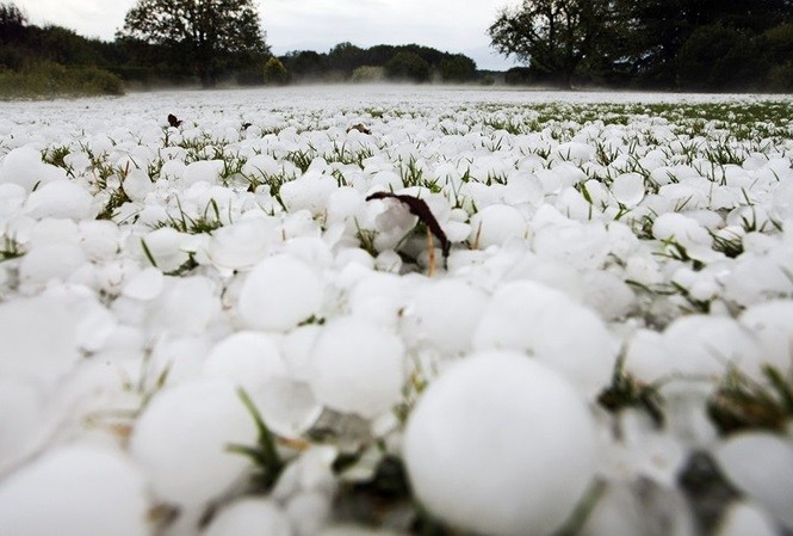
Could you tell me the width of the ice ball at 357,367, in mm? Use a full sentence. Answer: The ice ball at 357,367 is roughly 21 millimeters across.
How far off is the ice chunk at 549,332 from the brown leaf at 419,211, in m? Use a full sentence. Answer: The 3D distance between the brown leaf at 419,211 and the ice chunk at 549,332 comes to 0.091 meters.
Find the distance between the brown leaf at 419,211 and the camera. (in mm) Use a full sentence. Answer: The brown leaf at 419,211 sits 212 millimeters from the camera.
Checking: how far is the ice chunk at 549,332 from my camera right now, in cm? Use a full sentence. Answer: The ice chunk at 549,332 is at a depth of 13.0 centimeters.
